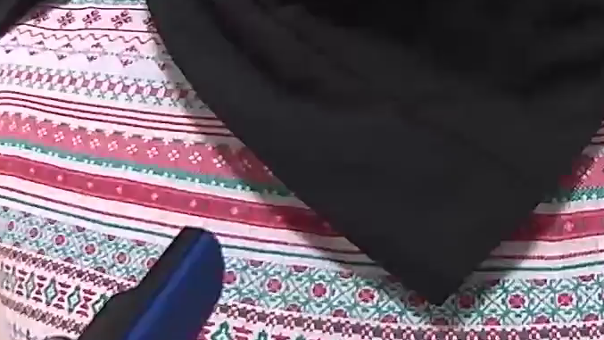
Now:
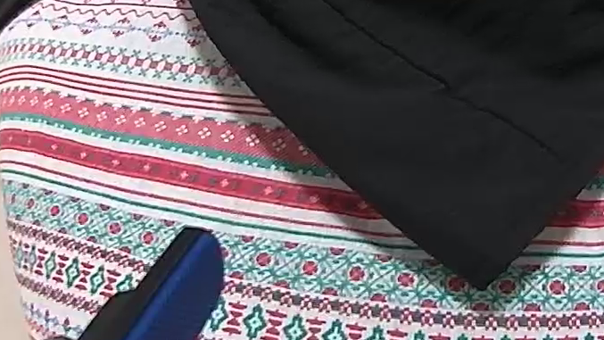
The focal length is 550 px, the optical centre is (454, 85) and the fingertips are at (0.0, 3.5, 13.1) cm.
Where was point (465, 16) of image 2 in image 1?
[423, 35]
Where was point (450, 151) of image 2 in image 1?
[406, 170]
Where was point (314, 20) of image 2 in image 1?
[274, 44]
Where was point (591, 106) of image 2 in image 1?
[553, 121]
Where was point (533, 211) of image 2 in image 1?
[488, 228]
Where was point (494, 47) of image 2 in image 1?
[453, 65]
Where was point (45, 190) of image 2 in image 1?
[24, 212]
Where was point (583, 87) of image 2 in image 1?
[545, 102]
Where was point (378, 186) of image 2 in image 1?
[337, 206]
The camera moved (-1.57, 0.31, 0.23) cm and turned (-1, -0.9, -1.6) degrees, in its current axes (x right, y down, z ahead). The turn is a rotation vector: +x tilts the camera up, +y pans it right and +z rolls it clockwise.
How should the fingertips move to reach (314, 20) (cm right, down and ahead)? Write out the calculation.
In image 1: (274, 44)
Lens distortion: too large to triangulate
Depth: about 25.1 cm
Right of the camera = (x - centre x) * depth / focal length = (314 - 454) * 25.1 / 550 = -6.4 cm
Down from the camera = (y - centre y) * depth / focal length = (20 - 85) * 25.1 / 550 = -3.0 cm
From the fingertips = (right, down, depth) - fingertips = (-6.4, -3.0, 25.1) - (0.0, 3.5, 13.1) = (-6.4, -6.5, 12.0) cm
Between the fingers? no
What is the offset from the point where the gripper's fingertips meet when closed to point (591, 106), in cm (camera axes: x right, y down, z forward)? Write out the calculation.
In image 1: (553, 121)
Lens distortion: too large to triangulate
Depth: about 23.5 cm
Right of the camera = (x - centre x) * depth / focal length = (591 - 454) * 23.5 / 550 = 5.9 cm
Down from the camera = (y - centre y) * depth / focal length = (106 - 85) * 23.5 / 550 = 0.9 cm
From the fingertips = (right, down, depth) - fingertips = (5.9, 0.9, 23.5) - (0.0, 3.5, 13.1) = (5.9, -2.6, 10.4) cm
Between the fingers? no
